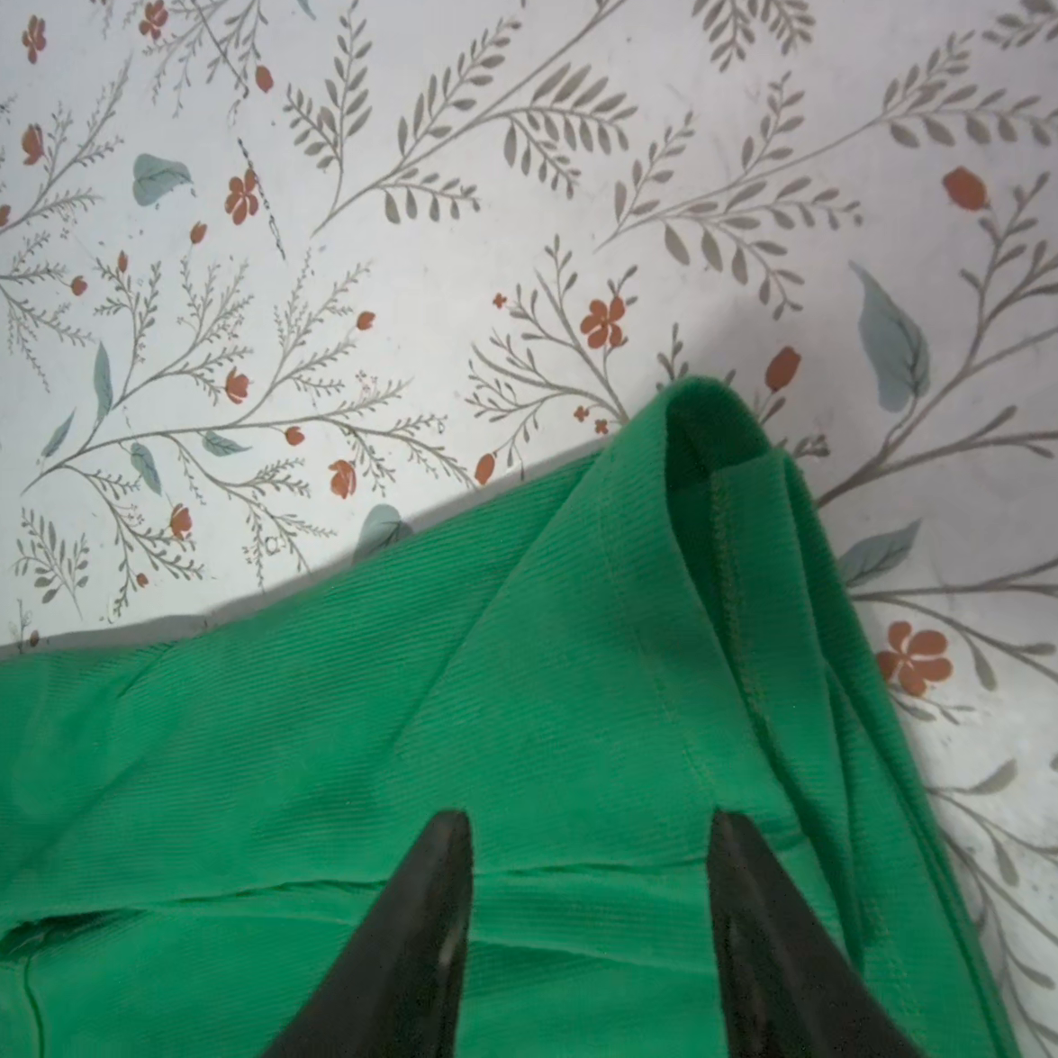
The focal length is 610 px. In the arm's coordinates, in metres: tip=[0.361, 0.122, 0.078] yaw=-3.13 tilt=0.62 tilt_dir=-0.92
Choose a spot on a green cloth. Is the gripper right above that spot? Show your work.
Green cloth: pixel (137, 827)
Spot straight below the gripper: (659, 750)
Gap right in the picture ≈ -0.179 m
Gap up in the picture ≈ -0.049 m
Picture right, in the arm's axes = (cos(yaw), sin(yaw)) = (cos(-3.13), sin(-3.13)) = (-1.000, -0.012)
Picture up, in the arm's axes = (-sin(yaw), cos(yaw)) = (0.012, -1.000)
Move = gap right · picture right + gap up · picture up = -0.179 · (-1.000, -0.012) + (-0.049) · (0.012, -1.000) = (0.178, 0.051) m
Goal = tip + move = (0.361, 0.122) + (0.178, 0.051) = (0.539, 0.173) m
Distance to move = √(0.178² + 0.051²) = 0.185 m
Lined up (within 0.02 m)? 0.185 ≥ 0.02, so no
